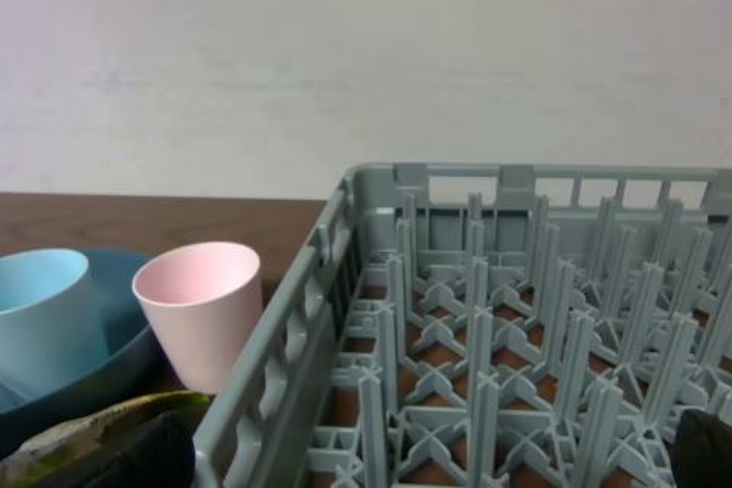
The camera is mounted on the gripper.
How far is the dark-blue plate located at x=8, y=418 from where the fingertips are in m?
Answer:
0.277 m
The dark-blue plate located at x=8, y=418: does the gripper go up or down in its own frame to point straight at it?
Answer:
down
